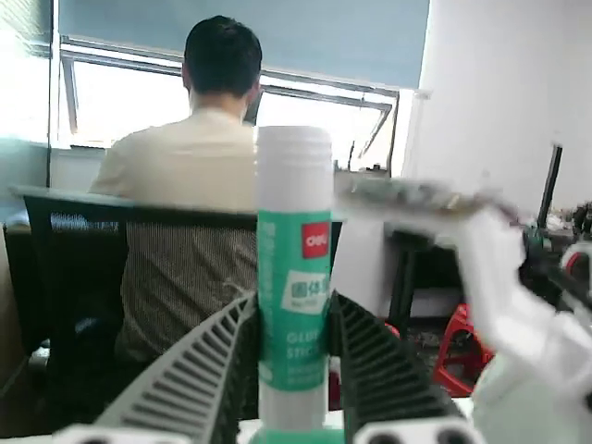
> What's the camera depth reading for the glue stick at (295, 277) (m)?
About 0.12 metres.
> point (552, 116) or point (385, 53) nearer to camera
It looks like point (385, 53) is nearer.
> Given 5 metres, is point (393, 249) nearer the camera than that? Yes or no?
Yes.
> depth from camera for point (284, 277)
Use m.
Estimated at 0.12 metres.
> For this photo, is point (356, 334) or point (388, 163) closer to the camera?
Point (356, 334) is closer.
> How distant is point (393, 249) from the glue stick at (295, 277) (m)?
Approximately 2.33 metres.
